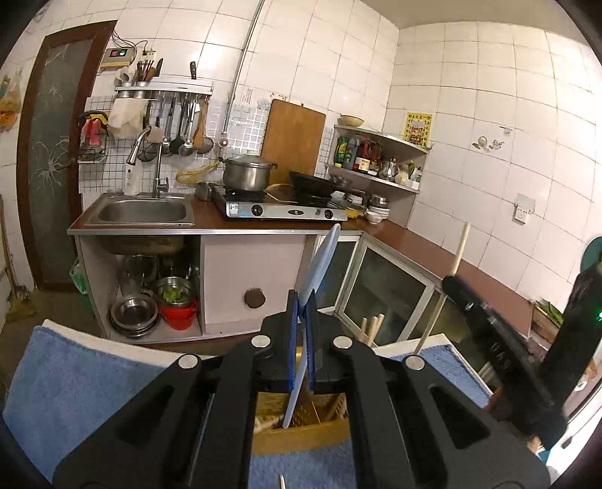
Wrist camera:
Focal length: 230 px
the point at x=292, y=150 depth: 1.525 m
line length the steel pot seen at x=247, y=173 to the stove seen at x=280, y=209: 0.242 m
distance from camera to the steel pot seen at x=247, y=173: 1.070 m
